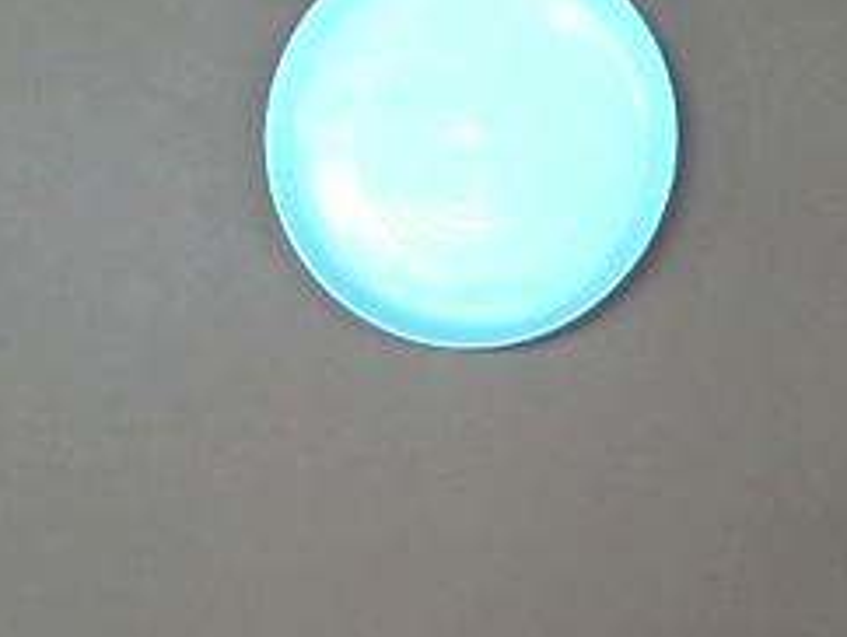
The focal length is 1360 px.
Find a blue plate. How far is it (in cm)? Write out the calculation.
Position in the image: (470, 117)
Edge pixels: (267, 138), (677, 138)
Span in pixels = 677 - 267 = 410 px
True span ≈ 18.7 cm
Depth = focal length · true span / span in pixels = 1360 · 18.7 / 410 = 62.0 cm
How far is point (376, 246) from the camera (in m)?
0.627
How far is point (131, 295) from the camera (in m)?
0.646
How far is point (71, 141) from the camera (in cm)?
64.1
